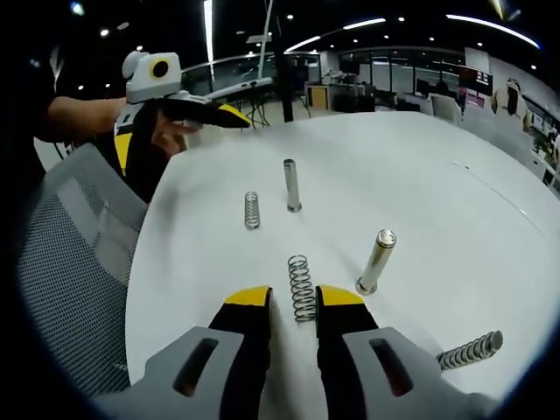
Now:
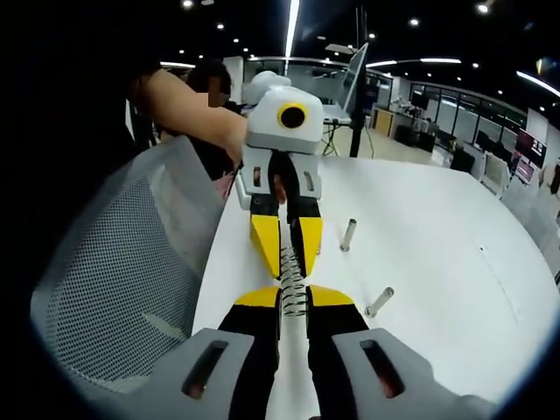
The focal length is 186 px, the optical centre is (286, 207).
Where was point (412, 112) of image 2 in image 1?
[346, 80]
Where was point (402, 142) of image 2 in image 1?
[342, 111]
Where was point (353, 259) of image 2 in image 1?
[310, 218]
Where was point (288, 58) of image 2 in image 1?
[212, 62]
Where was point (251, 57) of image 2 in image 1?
hidden
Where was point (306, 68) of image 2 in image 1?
[232, 68]
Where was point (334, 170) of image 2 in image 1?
[268, 138]
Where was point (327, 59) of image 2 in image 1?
[251, 53]
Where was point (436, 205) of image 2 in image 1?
[395, 140]
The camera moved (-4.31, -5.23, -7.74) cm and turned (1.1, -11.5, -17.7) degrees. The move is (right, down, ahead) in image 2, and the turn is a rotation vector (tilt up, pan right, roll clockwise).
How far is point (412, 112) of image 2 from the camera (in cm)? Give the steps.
Same point in image 1: (346, 80)
Lens distortion: too large to triangulate
Estimated depth ≈ 367.1 cm
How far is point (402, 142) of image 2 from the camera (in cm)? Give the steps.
Same point in image 1: (342, 111)
Lens distortion: too large to triangulate
Estimated depth ≈ 393.3 cm
